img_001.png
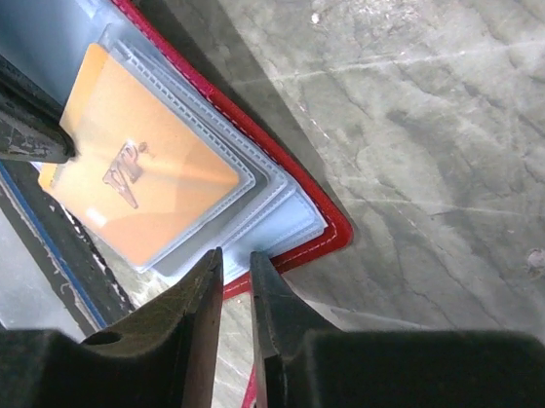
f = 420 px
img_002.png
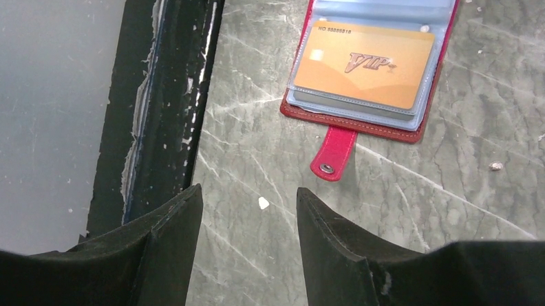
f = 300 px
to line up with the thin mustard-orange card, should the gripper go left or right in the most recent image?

right

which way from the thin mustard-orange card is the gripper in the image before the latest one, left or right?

right

